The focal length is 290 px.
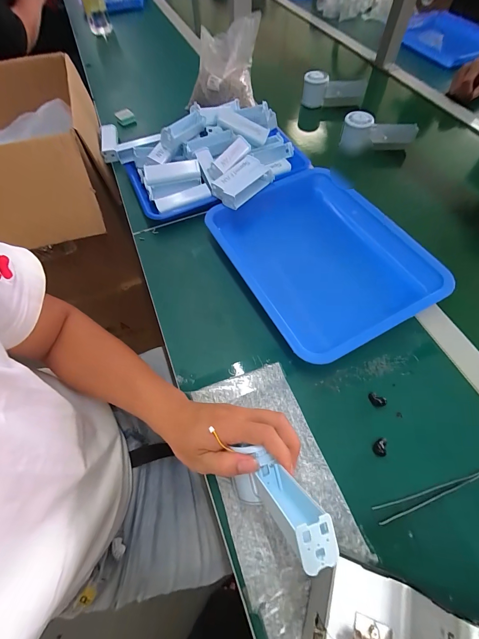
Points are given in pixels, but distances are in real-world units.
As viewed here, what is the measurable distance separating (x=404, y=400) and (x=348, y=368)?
7.6cm

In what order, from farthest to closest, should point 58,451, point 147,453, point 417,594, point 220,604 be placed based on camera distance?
point 220,604, point 147,453, point 58,451, point 417,594

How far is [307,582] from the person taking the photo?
0.28m

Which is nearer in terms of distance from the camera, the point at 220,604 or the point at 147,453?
the point at 147,453

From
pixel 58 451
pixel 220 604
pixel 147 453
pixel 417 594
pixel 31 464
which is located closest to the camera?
pixel 417 594

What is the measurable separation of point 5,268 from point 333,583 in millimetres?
410

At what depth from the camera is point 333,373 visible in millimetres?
381

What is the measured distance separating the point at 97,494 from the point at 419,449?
37.5cm

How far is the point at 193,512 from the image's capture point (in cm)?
45.7

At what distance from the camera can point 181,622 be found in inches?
32.75

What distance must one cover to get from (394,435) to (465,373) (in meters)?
0.14

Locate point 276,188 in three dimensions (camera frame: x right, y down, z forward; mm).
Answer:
(69, -243, 537)

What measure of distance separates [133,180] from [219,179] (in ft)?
0.64

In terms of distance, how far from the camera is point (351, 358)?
0.39 m

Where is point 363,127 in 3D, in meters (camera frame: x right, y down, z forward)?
(0.256, -0.397, 0.599)

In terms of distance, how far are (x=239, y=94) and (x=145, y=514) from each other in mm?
867

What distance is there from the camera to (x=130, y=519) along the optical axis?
407 millimetres

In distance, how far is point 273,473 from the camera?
10.72 inches

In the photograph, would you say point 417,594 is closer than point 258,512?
Yes

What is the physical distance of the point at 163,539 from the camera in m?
0.43

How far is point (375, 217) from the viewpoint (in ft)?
1.56

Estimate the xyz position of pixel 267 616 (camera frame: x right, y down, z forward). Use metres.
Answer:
(0.026, 0.277, 0.270)
